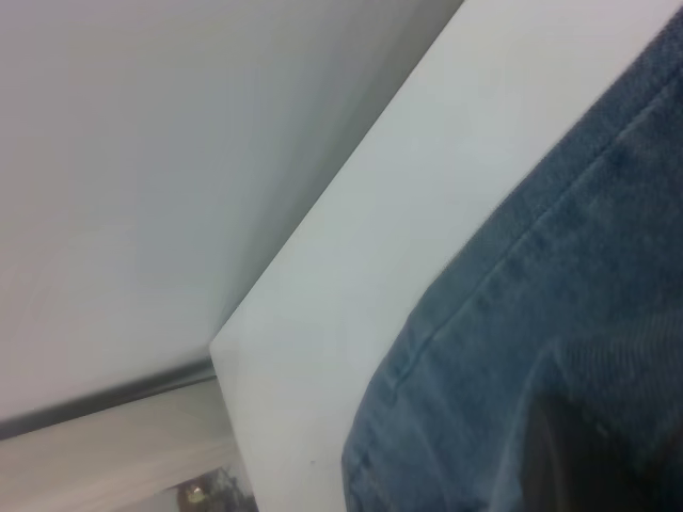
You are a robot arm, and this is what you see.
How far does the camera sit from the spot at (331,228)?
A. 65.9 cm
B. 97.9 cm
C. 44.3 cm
C.
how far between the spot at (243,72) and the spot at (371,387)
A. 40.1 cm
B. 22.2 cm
B.
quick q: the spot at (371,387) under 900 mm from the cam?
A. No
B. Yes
B.
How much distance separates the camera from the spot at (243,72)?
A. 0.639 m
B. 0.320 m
B.
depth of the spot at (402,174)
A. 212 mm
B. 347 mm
B.
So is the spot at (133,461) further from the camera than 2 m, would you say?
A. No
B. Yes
A.
